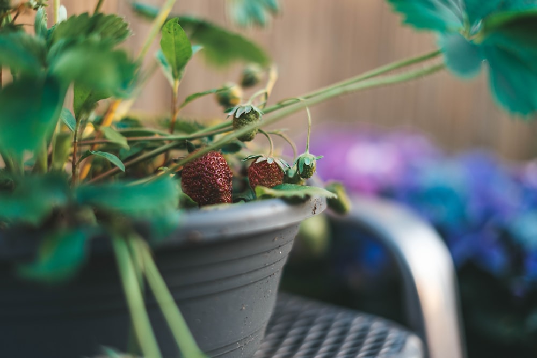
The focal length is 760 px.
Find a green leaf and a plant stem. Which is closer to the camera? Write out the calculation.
Green leaf: at (132, 197), depth: about 28.2 cm
Plant stem: at (311, 102), depth: about 39.0 cm
Depths: 28.2 < 39.0
Answer: green leaf
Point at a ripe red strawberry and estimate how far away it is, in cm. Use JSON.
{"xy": [208, 180], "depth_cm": 37.1}
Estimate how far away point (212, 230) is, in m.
0.312
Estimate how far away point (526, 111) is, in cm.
39.4
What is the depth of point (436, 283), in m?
0.531
